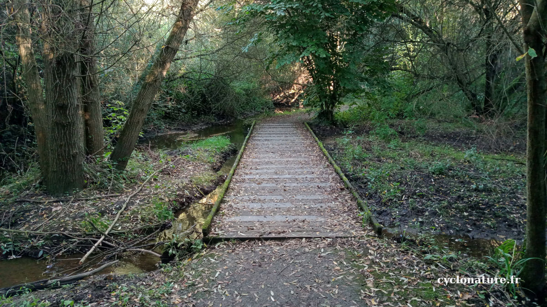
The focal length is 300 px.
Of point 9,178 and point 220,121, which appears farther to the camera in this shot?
point 220,121

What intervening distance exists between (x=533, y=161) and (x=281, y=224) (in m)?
3.42

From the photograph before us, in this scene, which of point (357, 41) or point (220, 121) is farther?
point (220, 121)

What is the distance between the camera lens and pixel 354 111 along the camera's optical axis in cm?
1491

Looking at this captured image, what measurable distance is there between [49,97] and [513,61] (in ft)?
36.0

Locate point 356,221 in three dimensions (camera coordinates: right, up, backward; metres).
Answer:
(1.41, -1.17, -5.16)

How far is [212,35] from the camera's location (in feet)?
35.6

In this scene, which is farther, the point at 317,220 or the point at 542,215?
the point at 317,220

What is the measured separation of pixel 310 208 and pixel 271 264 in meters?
1.85

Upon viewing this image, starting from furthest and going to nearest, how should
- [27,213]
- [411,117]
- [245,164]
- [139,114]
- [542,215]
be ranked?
1. [411,117]
2. [245,164]
3. [139,114]
4. [27,213]
5. [542,215]

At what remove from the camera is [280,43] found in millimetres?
10891

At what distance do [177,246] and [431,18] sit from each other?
33.5 ft

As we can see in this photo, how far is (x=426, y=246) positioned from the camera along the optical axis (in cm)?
464

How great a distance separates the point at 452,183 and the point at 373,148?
9.87 ft

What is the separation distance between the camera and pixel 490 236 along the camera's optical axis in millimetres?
5230

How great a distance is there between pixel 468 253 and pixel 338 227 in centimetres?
206

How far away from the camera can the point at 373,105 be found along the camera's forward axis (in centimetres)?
1366

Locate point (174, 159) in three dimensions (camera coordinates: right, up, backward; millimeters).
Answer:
(-3058, -184, -9383)

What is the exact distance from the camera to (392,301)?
3.25 metres

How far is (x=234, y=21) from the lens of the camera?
37.0 ft

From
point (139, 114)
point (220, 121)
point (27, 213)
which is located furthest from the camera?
point (220, 121)

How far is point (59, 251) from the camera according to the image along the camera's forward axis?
16.7 feet

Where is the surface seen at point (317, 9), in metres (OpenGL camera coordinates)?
(1.40, 4.59, -9.65)
